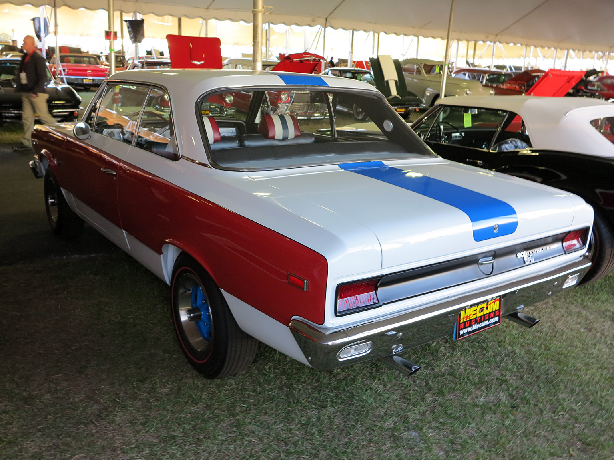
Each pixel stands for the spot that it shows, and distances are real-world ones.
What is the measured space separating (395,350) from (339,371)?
2.56 feet

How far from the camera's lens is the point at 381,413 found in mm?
2471

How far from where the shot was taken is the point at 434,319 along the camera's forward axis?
7.00 ft

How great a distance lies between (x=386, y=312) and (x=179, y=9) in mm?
15226

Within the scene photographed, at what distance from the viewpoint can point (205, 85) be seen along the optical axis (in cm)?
275

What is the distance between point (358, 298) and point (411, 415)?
0.85 m

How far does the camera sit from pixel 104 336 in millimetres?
3049

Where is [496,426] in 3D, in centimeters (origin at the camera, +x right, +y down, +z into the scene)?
(89, 92, 240)

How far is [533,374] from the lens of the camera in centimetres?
284

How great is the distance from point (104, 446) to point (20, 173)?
20.1 feet

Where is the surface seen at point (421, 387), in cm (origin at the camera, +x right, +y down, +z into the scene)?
(60, 83, 270)

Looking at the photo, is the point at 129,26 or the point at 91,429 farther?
the point at 129,26

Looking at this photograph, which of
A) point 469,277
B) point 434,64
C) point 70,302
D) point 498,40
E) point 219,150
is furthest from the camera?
point 498,40

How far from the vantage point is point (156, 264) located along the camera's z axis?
298 centimetres

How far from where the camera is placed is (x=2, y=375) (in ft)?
8.65

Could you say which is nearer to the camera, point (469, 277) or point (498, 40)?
point (469, 277)

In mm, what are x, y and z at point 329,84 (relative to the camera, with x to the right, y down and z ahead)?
(141, -914, 3195)

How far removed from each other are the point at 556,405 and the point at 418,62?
16.1 m

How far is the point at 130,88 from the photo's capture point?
340 cm

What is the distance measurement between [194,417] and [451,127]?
372 cm

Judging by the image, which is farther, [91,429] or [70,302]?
[70,302]

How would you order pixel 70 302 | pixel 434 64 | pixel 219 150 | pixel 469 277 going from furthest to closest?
pixel 434 64
pixel 70 302
pixel 219 150
pixel 469 277

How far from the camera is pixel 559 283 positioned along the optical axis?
104 inches
